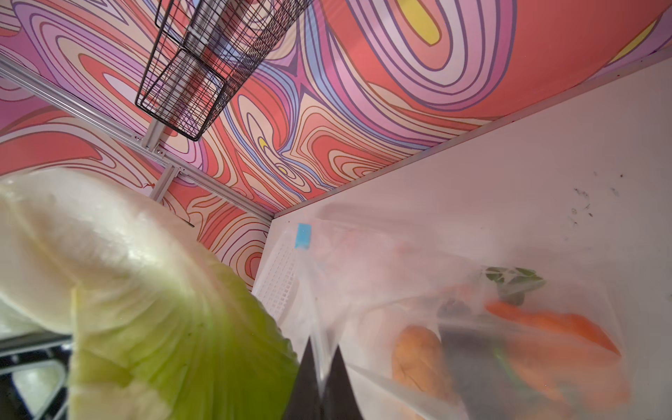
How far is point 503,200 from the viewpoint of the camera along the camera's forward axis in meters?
0.368

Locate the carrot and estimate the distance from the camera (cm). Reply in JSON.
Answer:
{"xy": [552, 324], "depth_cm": 26.6}

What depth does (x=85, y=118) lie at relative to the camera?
64.5cm

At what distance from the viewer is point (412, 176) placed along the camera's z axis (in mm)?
523

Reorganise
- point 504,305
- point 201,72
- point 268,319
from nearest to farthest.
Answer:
point 268,319
point 504,305
point 201,72

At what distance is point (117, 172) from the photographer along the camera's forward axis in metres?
0.676

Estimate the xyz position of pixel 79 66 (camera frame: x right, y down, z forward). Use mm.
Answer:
(-573, -316, 555)

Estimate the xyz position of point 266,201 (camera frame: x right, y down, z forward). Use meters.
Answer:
(-0.214, -0.027, 0.905)

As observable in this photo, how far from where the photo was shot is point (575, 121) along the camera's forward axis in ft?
1.132

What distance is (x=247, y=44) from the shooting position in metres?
0.440

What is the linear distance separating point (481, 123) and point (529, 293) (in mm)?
315

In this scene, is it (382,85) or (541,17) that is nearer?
(541,17)

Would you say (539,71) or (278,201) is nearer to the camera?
(539,71)

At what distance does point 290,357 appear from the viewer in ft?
0.316

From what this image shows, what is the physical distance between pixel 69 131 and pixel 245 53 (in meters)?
0.562

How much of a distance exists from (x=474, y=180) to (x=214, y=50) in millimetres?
527

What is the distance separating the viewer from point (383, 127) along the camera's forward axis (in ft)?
1.733

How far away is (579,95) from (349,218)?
0.450 meters
